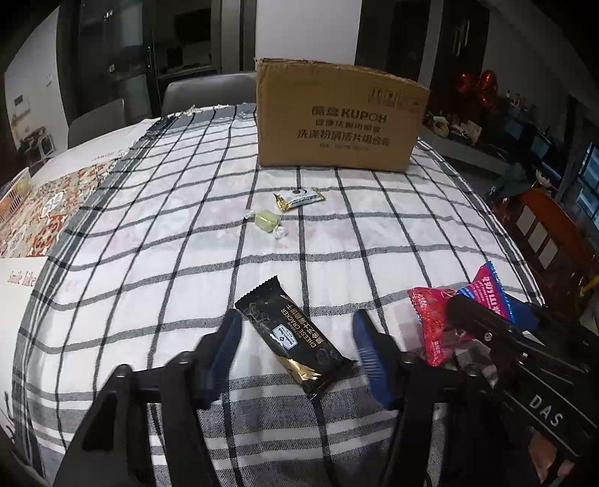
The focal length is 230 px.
| camera distance the small white-and-gold bar at 299,196 minus the spot at pixel 375,299 (mm) | 70 |
| further back: the cardboard box at 337,120 or the spot at pixel 285,74 | cardboard box at 337,120 |
| the black cheese cracker bar at 294,335 / the checked cloth at 157,263 distance (mm) | 149 |
| 3D dist the pale green candy at 266,221 to the spot at pixel 362,341 (mm) | 158 |
| lens-to-black cheese cracker bar at 294,335 distance (mm) | 153 |
